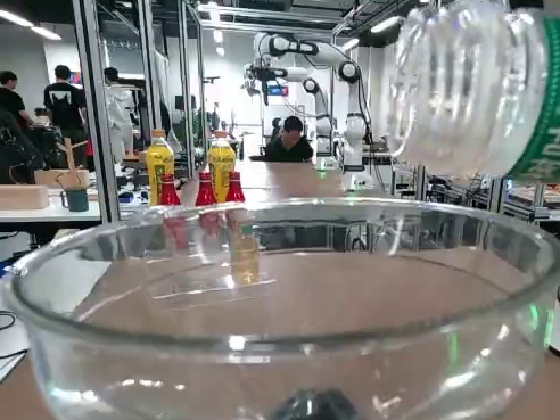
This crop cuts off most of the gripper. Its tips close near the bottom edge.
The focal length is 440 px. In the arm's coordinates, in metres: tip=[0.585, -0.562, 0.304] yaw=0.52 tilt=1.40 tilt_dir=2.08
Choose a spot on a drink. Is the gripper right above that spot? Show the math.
Drink: at (529, 97)
Spot straight below the gripper: below the picture
Gap right in the picture: about 0.076 m
Gap up in the picture: about 0.042 m
Picture right, in the arm's axes = (cos(yaw), sin(yaw)) = (cos(0.52), sin(0.52)) = (0.868, 0.497)
Picture up, in the arm's axes = (-sin(yaw), cos(yaw)) = (-0.497, 0.868)
Move = gap right * picture right + gap up * picture up = 0.076 * (0.868, 0.497) + 0.042 * (-0.497, 0.868) = (0.045, 0.074) m
Target = tip + move = (0.585, -0.562) + (0.045, 0.074) = (0.630, -0.488) m
Length of the move = sqrt(0.045^2 + 0.074^2) = 0.087 m
Lined up (within 0.02 m)? 0.087 >= 0.02, so no
